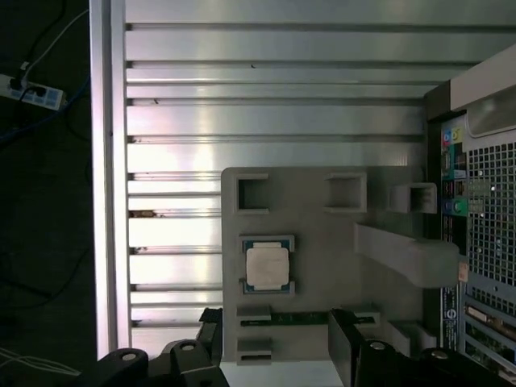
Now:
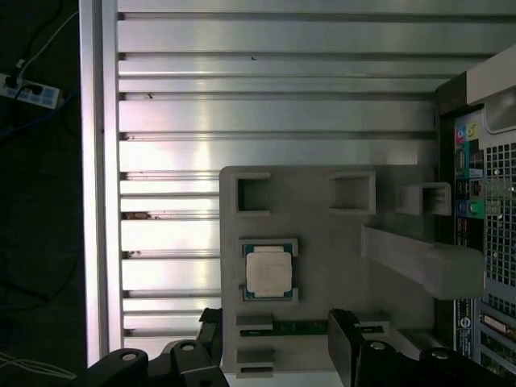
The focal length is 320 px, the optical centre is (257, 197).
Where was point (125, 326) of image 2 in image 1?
[132, 318]
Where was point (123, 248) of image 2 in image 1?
[131, 244]
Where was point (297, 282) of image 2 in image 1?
[294, 276]
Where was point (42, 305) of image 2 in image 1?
[45, 303]
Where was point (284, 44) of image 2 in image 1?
[281, 53]
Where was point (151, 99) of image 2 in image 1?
[156, 104]
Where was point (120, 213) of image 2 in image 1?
[128, 211]
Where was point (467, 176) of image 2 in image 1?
[452, 177]
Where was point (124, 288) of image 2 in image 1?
[132, 282]
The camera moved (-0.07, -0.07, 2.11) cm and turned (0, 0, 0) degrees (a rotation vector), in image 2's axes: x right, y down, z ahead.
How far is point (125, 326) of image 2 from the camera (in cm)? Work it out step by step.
Match in image 1: (132, 318)
Lens distortion: small
Corrected for the turn = (132, 318) rotated by (0, 0, 0) degrees = (132, 318)
Disparity in y = 318 - 326 = -8 px, too small to triangulate
Depth ≈ 32.1 cm
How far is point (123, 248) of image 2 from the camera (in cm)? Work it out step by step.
Match in image 1: (131, 244)
Lens distortion: small
Corrected for the turn = (131, 244) rotated by (0, 0, 0) degrees = (131, 244)
Disparity in x = 131 - 123 = 8 px, too small to triangulate
Depth ≈ 31.8 cm
